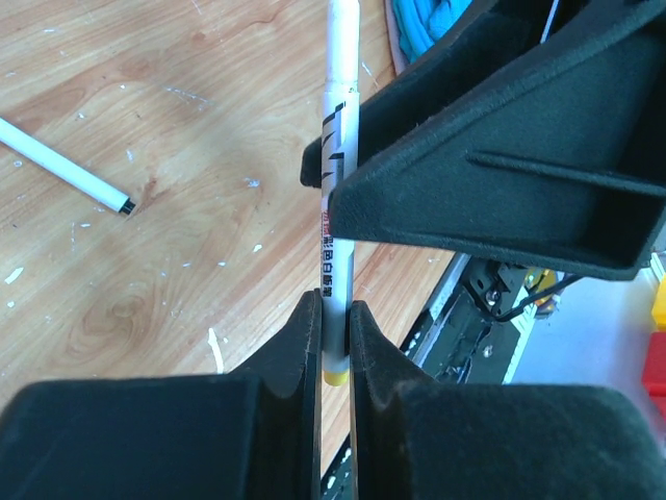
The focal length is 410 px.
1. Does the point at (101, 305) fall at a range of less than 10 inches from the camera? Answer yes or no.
Yes.
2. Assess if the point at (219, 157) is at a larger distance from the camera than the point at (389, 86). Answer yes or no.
Yes.
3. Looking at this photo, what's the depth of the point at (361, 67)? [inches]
13.5 inches.
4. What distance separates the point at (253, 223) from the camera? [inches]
10.4 inches.
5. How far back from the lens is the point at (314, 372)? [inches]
4.1 inches.
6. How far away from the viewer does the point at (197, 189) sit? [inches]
9.6 inches.
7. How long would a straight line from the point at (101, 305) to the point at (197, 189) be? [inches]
3.3 inches.
